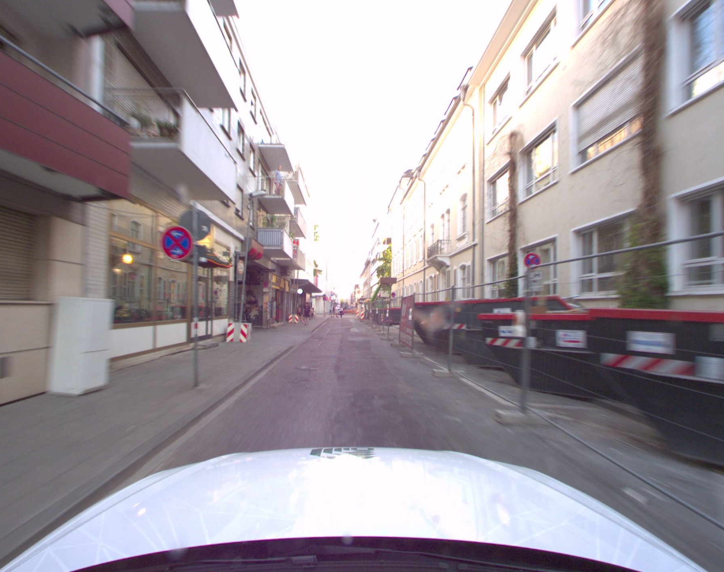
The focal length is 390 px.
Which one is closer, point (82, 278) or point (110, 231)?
point (82, 278)

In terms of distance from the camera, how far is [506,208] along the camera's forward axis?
17.0 meters

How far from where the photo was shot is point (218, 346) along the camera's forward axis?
1311 centimetres

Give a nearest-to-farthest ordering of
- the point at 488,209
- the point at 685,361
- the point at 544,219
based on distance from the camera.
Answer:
the point at 685,361, the point at 544,219, the point at 488,209

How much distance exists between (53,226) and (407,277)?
126 feet

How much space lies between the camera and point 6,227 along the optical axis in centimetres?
528

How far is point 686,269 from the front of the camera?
8869mm

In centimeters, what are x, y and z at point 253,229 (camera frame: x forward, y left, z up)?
(1949, 555, 278)

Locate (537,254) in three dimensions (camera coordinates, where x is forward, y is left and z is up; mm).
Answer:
(16860, -7247, 1273)

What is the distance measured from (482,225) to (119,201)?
1752cm

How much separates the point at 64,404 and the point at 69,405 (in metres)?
0.30

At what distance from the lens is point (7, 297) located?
527 cm

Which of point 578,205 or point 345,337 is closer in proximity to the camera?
point 578,205

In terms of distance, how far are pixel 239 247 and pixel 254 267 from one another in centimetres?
780

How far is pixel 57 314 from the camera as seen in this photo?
583 cm

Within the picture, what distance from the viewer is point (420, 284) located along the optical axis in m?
36.1

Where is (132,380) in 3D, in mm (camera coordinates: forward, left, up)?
(6984, 4310, -1751)

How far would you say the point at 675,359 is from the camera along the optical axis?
4172 mm

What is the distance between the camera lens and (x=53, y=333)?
576 centimetres

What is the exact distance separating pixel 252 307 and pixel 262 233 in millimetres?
5968

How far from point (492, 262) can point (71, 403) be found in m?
18.2

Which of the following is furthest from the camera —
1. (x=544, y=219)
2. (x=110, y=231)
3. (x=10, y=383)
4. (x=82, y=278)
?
(x=544, y=219)

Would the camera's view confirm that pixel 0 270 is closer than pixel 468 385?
Yes
